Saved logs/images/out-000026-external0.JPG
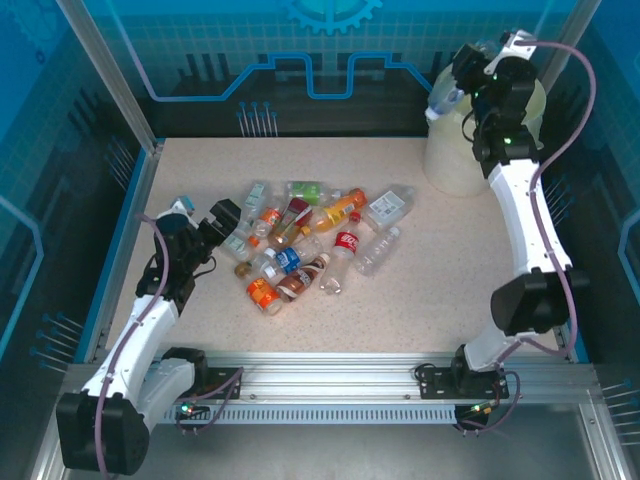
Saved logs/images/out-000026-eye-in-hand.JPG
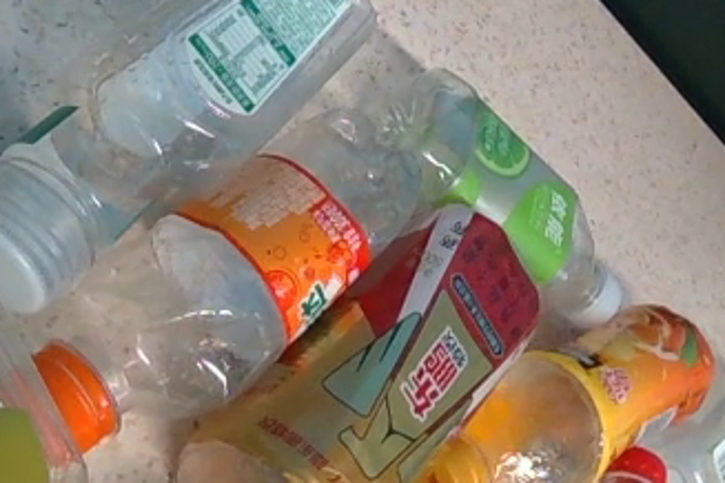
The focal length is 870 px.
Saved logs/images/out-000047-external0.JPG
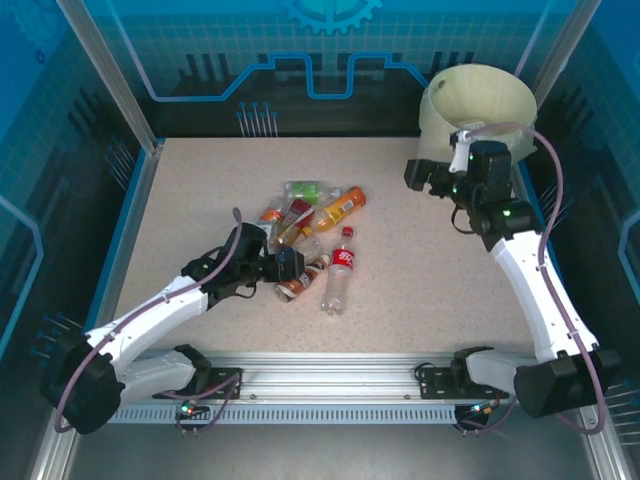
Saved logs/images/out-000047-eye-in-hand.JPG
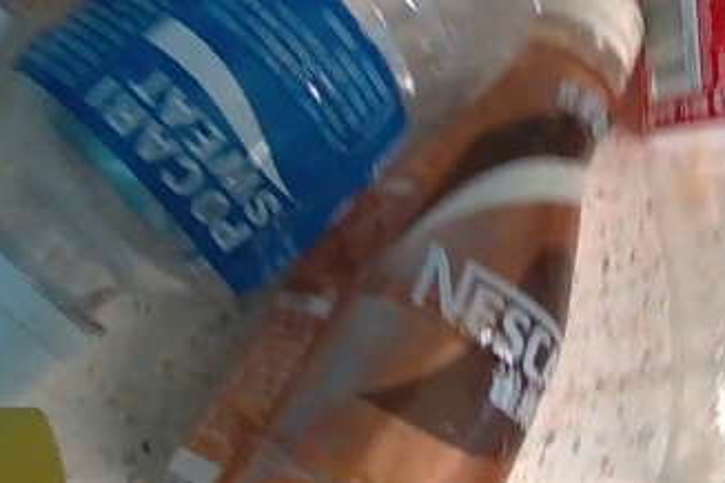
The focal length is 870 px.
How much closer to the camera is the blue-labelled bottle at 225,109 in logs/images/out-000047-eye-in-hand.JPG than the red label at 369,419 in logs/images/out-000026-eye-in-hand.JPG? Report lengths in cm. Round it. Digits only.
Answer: 12
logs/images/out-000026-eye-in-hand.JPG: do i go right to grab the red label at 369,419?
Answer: No.
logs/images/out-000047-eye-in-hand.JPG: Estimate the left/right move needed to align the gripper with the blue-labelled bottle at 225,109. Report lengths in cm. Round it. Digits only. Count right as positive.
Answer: -4
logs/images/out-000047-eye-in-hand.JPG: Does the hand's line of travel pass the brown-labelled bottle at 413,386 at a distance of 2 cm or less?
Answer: No.
